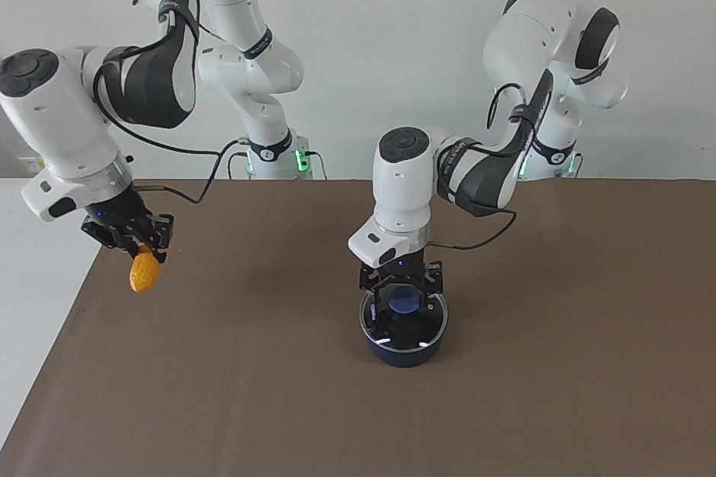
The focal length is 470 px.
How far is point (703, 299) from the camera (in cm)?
103.3
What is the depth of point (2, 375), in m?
0.903
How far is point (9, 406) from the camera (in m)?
0.870
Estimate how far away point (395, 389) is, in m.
0.902
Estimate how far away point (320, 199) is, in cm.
120.4
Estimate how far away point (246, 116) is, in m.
1.217
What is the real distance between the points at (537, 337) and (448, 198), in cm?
43.0
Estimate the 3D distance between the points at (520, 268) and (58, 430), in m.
0.975
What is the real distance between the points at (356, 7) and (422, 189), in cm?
113.3
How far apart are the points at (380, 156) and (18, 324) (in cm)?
88.4
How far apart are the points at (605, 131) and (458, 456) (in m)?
1.587
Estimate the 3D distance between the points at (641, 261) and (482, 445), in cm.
58.5
